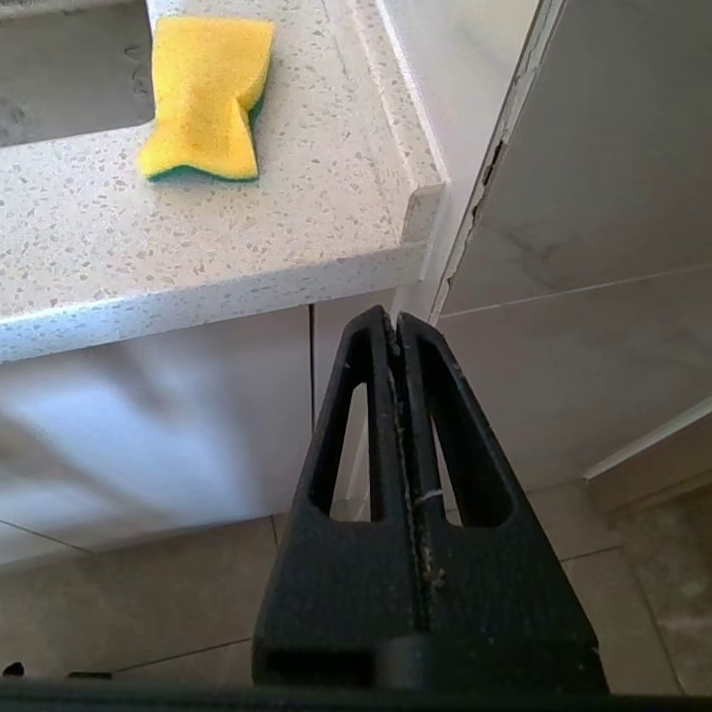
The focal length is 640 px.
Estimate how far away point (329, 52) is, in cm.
36.0
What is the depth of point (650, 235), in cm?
34.0
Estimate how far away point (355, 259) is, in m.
0.316
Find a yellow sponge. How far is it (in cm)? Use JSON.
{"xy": [213, 50], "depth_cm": 33.9}
